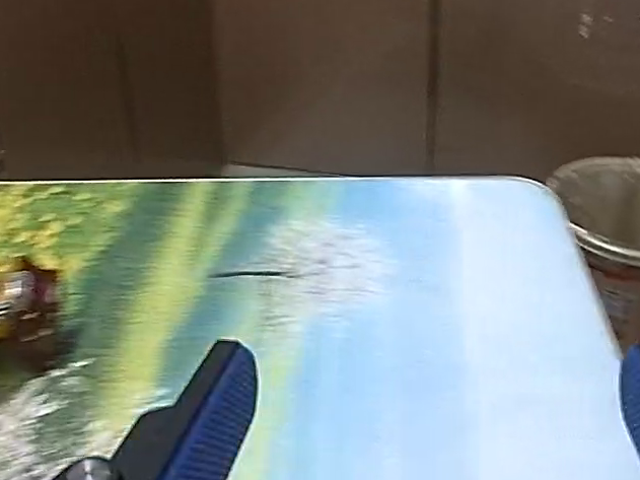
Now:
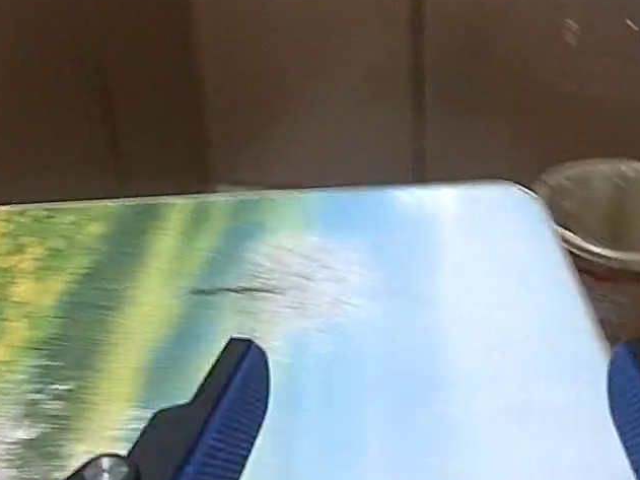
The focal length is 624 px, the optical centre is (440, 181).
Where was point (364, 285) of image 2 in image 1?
[382, 273]
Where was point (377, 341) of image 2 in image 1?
[394, 329]
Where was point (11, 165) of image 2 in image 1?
[27, 139]
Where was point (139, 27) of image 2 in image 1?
[158, 6]
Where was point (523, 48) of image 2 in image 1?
[540, 42]
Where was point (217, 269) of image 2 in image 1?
[237, 252]
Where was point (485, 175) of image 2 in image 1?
[498, 167]
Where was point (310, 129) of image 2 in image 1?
[324, 113]
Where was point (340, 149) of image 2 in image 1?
[353, 134]
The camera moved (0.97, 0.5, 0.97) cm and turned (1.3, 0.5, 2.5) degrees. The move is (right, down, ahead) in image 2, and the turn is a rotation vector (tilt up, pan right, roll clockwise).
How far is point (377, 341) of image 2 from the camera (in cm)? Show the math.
In image 1: (394, 329)
Lens distortion: small
Without the rotation = (394, 329) rotated by (-1.3, -0.5, -2.5) degrees = (395, 346)
Shift in x = 395 - 377 = 18 px
Pixels from centre = 395 - 440 = -45 px
Depth = (focal length × move right - pixels from centre × move ahead) / shift = (624 × 0.97 - (-45) × 0.97) / 18 = (605.28 - (-43.65)) / 18 = 648.93 / 18 = 36.1 cm
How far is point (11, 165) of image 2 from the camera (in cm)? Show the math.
In image 1: (27, 139)
Lens distortion: too large to triangulate
Depth ≈ 68.0 cm
